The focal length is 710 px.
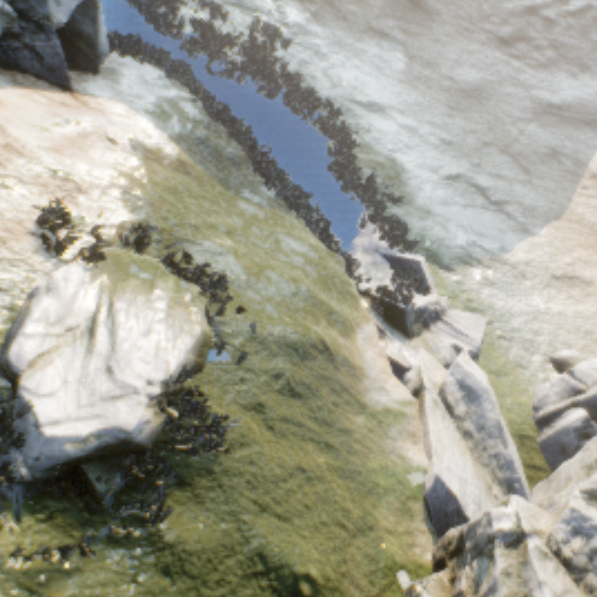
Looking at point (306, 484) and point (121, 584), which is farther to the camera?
point (306, 484)

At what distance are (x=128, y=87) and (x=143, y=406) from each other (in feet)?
31.2

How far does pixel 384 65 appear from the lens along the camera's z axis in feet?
85.3

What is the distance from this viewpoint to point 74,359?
30.1 ft

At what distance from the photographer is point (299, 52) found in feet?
78.4

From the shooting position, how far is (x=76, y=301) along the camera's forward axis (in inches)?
389

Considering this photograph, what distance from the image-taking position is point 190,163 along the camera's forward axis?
49.8 ft

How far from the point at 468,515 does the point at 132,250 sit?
662cm

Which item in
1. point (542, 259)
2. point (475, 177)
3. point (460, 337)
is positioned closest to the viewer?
point (460, 337)

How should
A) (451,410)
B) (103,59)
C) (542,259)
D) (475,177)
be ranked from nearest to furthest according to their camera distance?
(451,410) < (103,59) < (542,259) < (475,177)

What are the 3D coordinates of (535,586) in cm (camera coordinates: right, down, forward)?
(293, 354, 859)

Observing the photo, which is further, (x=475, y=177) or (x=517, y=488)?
(x=475, y=177)

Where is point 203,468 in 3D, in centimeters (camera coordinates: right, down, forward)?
(-104, 204, 935)

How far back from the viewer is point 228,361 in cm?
1074

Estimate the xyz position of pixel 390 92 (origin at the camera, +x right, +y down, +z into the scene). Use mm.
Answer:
(3334, -7379, 24925)

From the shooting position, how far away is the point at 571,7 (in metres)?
31.4

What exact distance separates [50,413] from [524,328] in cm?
1269

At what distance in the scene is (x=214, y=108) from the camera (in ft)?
58.9

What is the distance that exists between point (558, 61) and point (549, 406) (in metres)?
20.2

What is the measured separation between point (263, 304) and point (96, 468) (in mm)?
4616

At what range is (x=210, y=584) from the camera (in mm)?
8540

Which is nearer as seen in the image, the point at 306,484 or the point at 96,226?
the point at 306,484

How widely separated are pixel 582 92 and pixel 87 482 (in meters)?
27.1
